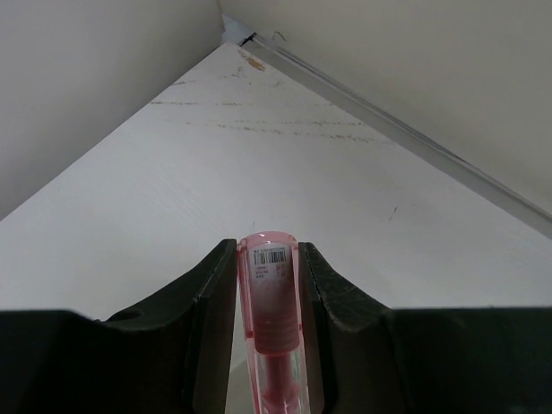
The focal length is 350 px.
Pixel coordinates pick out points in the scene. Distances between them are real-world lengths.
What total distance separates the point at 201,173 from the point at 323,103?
15.3 centimetres

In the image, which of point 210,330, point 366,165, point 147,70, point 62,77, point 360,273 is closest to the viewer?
point 210,330

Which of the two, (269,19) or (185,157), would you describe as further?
(269,19)

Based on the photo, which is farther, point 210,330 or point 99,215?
point 99,215

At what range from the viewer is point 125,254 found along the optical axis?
13.06 inches

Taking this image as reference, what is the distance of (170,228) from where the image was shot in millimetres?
339

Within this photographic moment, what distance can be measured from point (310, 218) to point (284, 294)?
0.193 metres

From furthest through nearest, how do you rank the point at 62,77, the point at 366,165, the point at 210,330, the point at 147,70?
the point at 147,70
the point at 62,77
the point at 366,165
the point at 210,330

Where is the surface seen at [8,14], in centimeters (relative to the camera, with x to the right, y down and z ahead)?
(-23.2, -16.7, 30.8)

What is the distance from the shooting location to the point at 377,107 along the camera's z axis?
0.383m

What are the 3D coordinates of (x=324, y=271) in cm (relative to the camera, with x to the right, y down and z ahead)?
(1.5, 1.9, 10.5)

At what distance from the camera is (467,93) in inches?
11.44

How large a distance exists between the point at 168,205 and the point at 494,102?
0.996ft

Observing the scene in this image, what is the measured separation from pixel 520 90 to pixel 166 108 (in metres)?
0.343

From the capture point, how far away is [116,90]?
425mm

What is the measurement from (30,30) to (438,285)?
431 millimetres

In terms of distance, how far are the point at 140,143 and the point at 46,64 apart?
0.114 metres

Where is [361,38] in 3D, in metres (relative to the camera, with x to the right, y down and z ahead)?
(0.082, -0.161, 0.333)

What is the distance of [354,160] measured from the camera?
1.151 ft

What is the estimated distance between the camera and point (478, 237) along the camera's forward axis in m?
0.304

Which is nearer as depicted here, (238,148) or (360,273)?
(360,273)

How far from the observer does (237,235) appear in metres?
0.329

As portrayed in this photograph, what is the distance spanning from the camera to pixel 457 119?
32.0 centimetres
